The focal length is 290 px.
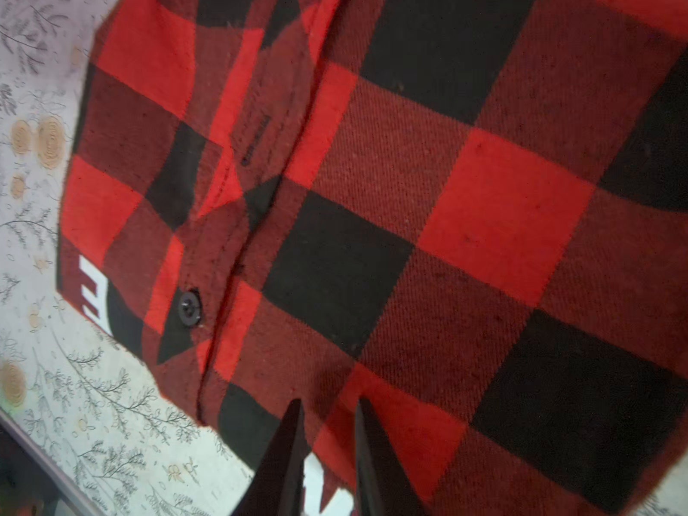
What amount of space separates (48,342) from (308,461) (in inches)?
10.36

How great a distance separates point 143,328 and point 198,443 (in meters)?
0.10

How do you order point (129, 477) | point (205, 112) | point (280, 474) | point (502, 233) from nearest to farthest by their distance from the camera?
point (280, 474) → point (502, 233) → point (205, 112) → point (129, 477)

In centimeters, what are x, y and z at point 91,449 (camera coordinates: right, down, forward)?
(-19.7, 13.9, 21.8)

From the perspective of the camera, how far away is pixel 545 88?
82mm

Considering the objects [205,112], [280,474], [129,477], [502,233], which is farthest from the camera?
[129,477]

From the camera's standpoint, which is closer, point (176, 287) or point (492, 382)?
point (492, 382)

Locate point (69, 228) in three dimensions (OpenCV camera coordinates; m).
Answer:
(-0.134, -0.014, 0.134)

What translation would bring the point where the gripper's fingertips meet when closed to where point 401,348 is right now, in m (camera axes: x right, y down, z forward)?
(0.024, -0.021, 0.000)

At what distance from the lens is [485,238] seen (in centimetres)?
9.0

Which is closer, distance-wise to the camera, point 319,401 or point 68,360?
point 319,401

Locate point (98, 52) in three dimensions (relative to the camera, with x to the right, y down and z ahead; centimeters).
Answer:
(-10.8, -8.5, 12.1)

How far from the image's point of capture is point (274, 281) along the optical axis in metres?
0.10

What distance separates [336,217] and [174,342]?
0.268 feet

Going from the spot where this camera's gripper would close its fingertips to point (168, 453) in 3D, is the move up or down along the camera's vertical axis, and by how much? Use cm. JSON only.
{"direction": "down", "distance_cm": 7.5}

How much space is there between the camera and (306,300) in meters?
0.10

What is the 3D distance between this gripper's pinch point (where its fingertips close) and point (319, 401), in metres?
0.01

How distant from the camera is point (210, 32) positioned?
0.11m

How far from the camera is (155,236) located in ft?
0.39

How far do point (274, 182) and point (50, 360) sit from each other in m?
0.28

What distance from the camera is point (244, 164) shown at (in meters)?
0.10

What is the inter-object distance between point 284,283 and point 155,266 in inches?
2.32

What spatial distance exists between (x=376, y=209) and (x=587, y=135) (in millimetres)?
59

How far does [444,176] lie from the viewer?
0.09 metres

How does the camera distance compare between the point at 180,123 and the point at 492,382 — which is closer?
the point at 492,382

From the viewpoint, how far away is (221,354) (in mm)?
112

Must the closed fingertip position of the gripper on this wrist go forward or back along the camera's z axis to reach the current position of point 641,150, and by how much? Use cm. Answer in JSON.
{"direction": "back", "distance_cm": 1.7}
